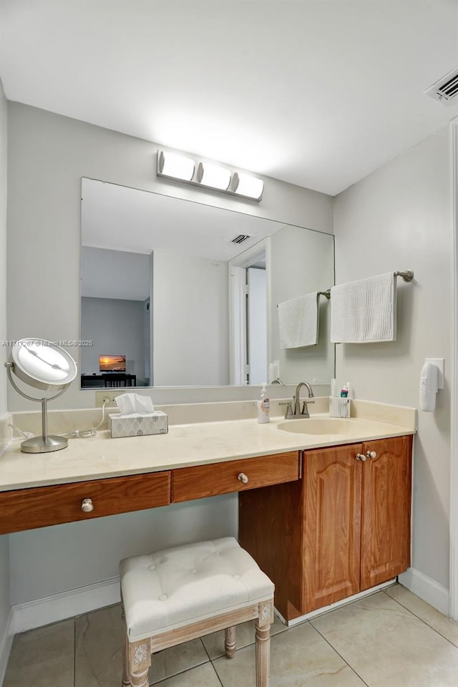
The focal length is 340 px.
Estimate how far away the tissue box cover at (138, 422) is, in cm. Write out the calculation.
Edge pixels: (109, 426), (168, 422)
True size ≈ 25.6 cm
Size in the image = √((168 - 109)² + (426 - 422)²) = 59 px
Depth = focal length × true size / size in the image = 340 × 25.6 / 59 = 147.5 cm
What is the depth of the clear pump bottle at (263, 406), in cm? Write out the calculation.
Edge pixels: (263, 384), (263, 423)
True size ≈ 20.8 cm
Size in the image = 423 - 384 = 39 px
Depth = focal length × true size / size in the image = 340 × 20.8 / 39 = 181.3 cm
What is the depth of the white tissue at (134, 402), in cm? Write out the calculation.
Edge pixels: (116, 404), (153, 403)
True size ≈ 16.6 cm
Size in the image = √((153 - 116)² + (404 - 403)²) = 37 px
Depth = focal length × true size / size in the image = 340 × 16.6 / 37 = 152.5 cm
